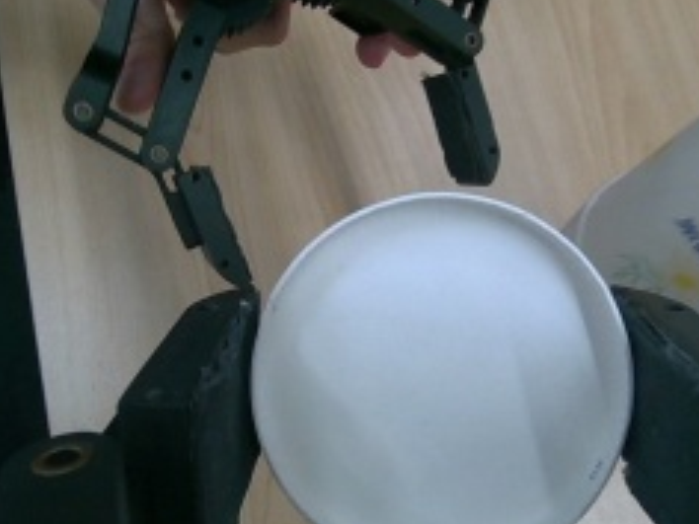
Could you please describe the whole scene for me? A round white object sits between two dark gripper jaws above a light wood-grain surface. Another dark mechanical gripper is at the top, with a person's fingers visible around it. Part of a pale object with a printed design can be seen at the right edge.
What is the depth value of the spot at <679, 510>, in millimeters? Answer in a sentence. Relative to the camera, the spot at <679, 510> sits at a depth of 76 mm.
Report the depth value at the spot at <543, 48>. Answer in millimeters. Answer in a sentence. From where the picture was taken, the spot at <543, 48> is about 365 mm away.
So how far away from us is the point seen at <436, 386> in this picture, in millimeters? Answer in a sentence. Measured from the camera, the point seen at <436, 386> is 88 mm away.
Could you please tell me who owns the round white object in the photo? I'm sorry, but the photo doesn't show who owns the round white object.
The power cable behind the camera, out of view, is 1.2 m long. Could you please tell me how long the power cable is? The power cable is 1.2 m long.
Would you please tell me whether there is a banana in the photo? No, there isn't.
